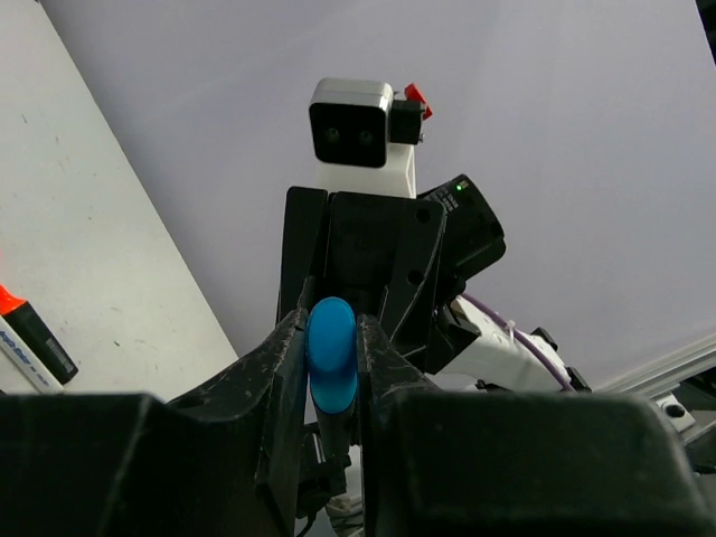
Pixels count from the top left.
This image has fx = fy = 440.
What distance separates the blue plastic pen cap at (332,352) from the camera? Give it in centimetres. Looks like 12.1 cm.
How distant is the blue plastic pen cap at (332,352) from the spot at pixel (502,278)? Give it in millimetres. Estimated: 713 mm.
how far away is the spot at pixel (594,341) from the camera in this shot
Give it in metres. I'd say 0.797 m.
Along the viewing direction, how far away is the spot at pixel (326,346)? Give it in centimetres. About 12.2 cm.
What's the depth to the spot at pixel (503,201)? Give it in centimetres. The camera is 75.7 cm from the spot at pixel (503,201).
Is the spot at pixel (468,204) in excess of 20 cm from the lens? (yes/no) yes
